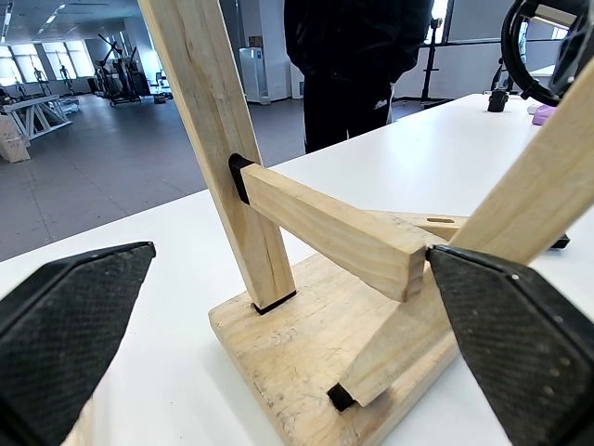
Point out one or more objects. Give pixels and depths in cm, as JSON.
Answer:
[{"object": "crossbar", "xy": [325, 229], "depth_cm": 12.5}]

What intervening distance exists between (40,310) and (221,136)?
135 mm

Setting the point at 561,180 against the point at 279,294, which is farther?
the point at 279,294

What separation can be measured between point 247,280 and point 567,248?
1.212 ft

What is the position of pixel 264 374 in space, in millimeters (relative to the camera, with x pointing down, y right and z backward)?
(93, -22, -190)

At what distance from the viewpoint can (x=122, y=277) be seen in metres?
0.081

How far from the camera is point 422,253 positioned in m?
0.096

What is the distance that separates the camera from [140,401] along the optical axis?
0.674 feet

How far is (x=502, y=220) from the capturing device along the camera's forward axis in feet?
0.279

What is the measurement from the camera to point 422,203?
434mm

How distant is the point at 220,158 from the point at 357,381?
0.151 metres

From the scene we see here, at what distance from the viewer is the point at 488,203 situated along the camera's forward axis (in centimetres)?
8.6

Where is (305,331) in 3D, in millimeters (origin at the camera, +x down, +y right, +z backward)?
(73, 7, -218)

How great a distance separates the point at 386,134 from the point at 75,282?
34.01 inches

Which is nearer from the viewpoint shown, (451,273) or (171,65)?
(451,273)

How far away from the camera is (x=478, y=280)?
0.230 feet

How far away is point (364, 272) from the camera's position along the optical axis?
117mm

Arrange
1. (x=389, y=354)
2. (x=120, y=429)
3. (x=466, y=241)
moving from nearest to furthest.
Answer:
(x=466, y=241) < (x=389, y=354) < (x=120, y=429)
